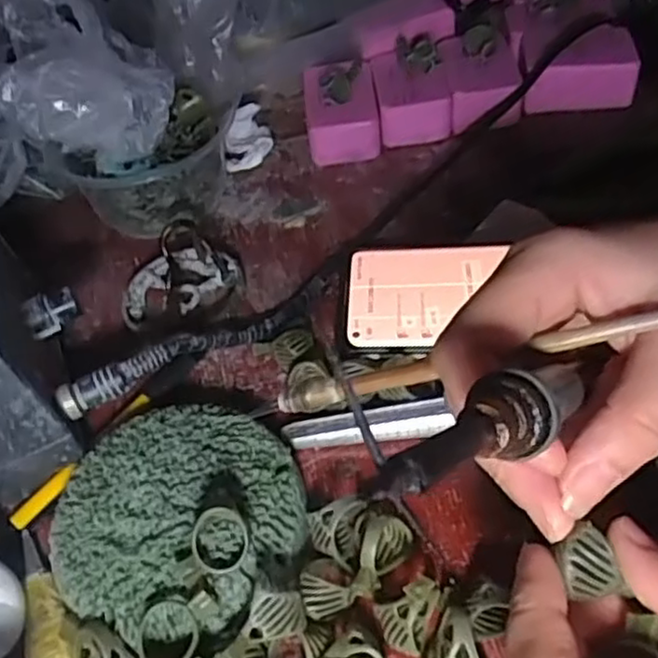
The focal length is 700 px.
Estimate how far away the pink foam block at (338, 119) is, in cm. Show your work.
Edges: (336, 62), (348, 163)
True size ≈ 6.9 cm
Apparent size = sqrt((348 - 336)^2 + (163 - 62)^2) = 102 px
Depth = focal length * true size / apparent size = 700 * 6.9 / 102 = 47.4 cm
